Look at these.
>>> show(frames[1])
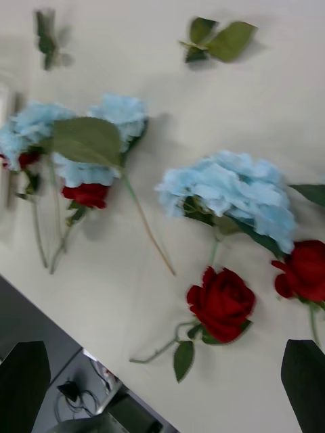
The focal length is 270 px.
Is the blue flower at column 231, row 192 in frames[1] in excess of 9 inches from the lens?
Yes.
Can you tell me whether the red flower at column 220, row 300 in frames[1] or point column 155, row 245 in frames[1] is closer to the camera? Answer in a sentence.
The red flower at column 220, row 300 in frames[1] is in front.
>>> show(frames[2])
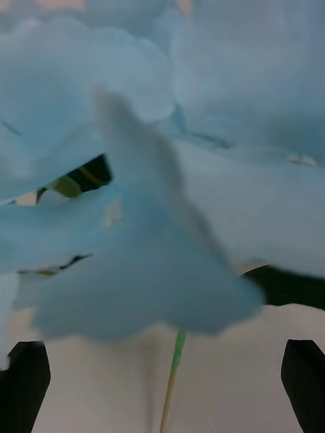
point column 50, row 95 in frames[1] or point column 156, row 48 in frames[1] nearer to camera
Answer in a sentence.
That's point column 156, row 48 in frames[1].
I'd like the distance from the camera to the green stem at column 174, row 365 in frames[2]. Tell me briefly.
Approximately 6.0 inches.
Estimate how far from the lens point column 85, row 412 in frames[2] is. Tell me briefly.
Looks like 6.5 inches.
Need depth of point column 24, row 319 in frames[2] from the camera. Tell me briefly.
Somewhere near 5.7 inches.
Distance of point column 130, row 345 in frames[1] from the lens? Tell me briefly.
Maybe 20.1 inches.
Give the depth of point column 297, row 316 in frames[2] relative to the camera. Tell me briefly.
Roughly 5.6 inches from the viewpoint.
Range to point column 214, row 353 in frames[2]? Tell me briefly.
5.9 inches, roughly.
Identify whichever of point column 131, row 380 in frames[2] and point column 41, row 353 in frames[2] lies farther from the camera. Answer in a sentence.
Point column 131, row 380 in frames[2] sits farther back.
